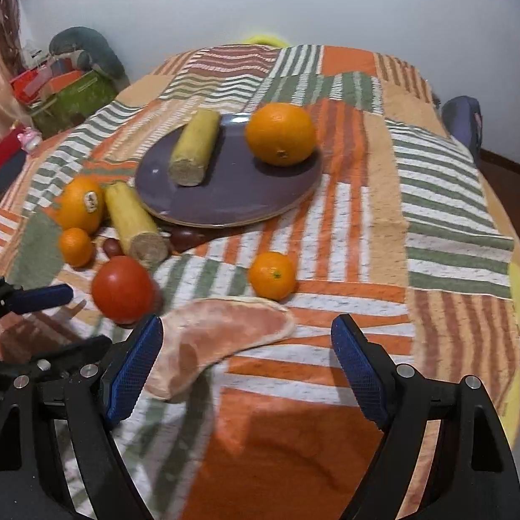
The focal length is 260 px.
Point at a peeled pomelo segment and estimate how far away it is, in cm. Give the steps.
Position in the image: (205, 331)
Edge pixels: (191, 301), (222, 359)
Span in the image = sqrt((222 - 191)^2 + (359 - 301)^2) = 66 px
Actual span: about 4.0 cm
Distance = focal length * actual span / span in the image = 260 * 4.0 / 66 = 15.8 cm
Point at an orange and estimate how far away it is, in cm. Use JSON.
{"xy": [279, 132], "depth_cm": 21.4}
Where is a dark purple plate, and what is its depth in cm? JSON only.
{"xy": [242, 189], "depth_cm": 24.2}
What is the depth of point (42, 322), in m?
0.173
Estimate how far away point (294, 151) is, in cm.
22.5
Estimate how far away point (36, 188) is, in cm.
31.3
